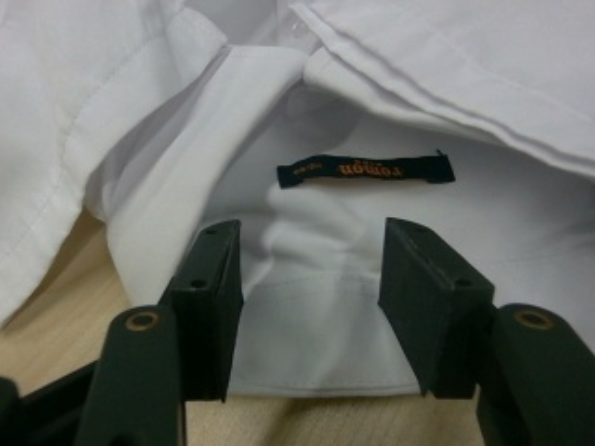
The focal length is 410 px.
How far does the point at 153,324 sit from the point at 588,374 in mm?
65

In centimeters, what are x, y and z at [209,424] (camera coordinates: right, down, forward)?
(-2.6, 5.9, 11.6)

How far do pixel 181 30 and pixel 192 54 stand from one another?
0.47 inches

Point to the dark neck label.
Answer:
[365,168]

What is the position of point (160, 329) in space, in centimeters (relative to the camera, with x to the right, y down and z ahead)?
(-2.2, 1.7, 6.4)

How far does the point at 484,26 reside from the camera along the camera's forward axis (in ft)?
0.502

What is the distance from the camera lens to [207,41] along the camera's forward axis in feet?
0.500

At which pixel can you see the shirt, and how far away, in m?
(447, 84), 0.133 m

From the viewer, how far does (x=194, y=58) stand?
148 millimetres

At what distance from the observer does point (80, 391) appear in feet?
0.203

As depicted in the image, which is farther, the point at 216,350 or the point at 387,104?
the point at 387,104

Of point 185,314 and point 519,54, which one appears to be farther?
point 519,54

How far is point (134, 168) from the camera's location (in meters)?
0.134

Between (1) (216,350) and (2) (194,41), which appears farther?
(2) (194,41)

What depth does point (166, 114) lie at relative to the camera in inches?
5.55

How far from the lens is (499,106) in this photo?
0.125 m

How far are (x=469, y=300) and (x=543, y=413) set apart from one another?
0.072 feet

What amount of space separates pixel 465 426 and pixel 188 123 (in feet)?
0.415

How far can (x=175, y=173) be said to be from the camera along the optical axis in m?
0.129
